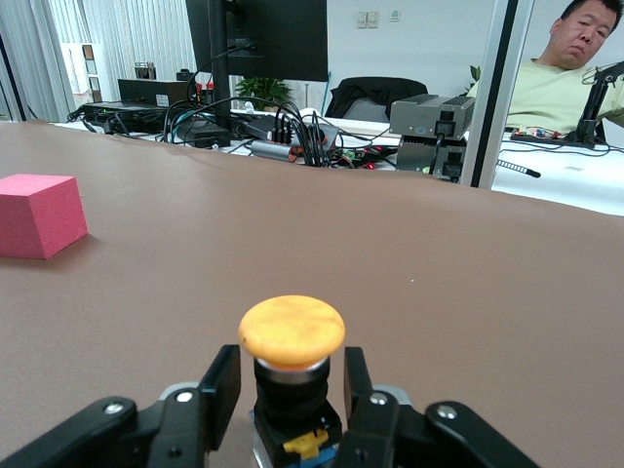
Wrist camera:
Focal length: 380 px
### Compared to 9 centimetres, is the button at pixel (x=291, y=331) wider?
nope

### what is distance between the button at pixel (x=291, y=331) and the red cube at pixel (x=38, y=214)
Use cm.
approximately 29.6 centimetres

